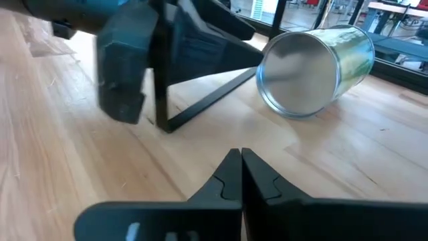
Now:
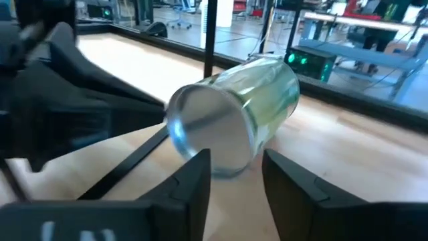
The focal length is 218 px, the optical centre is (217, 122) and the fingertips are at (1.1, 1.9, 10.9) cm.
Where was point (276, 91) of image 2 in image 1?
[357, 52]
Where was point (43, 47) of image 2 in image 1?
out of view
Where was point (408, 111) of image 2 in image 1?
out of view
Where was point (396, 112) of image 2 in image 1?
out of view
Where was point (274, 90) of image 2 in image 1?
[356, 51]
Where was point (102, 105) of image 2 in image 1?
[221, 36]
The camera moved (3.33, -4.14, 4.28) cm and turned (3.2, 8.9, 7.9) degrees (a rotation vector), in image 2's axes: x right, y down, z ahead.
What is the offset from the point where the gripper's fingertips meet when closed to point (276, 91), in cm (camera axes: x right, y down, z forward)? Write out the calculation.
In image 1: (357, 52)
Lens distortion: small
With the camera's turn undone = (357, 52) rotated by (-3.2, -8.9, -7.9) degrees = (303, 55)
Parallax in y = 55 - 91 = -36 px
Pixels from centre = 55 - 122 = -67 px
Depth = (focal length * move down - pixels from centre * move ahead) / parallax = (218 * (-4.14) - (-67) * 4.28) / (-36) = (-902.52 - (-286.76)) / (-36) = -615.76 / (-36) = 17.1 cm
Right of the camera = (x - centre x) * depth / focal length = (276 - 217) * 17.1 / 218 = 4.6 cm
Down from the camera = (y - centre y) * depth / focal length = (91 - 122) * 17.1 / 218 = -2.4 cm
From the fingertips = (right, down, depth) - fingertips = (4.6, -2.4, 17.1) - (1.1, 1.9, 10.9) = (3.5, -4.3, 6.2) cm
If I closed now, would that point be between the fingertips? no
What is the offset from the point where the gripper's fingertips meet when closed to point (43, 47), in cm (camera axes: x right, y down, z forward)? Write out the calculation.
In image 1: out of view, so can't triangulate
Depth by eye ~ 12.9 cm
Right of the camera ~ -10.5 cm
Down from the camera ~ -4.5 cm
From the fingertips = (right, down, depth) - fingertips = (-10.5, -4.5, 12.9) - (1.1, 1.9, 10.9) = (-11.6, -6.4, 2.0) cm
If I closed now, would that point be between the fingertips? no
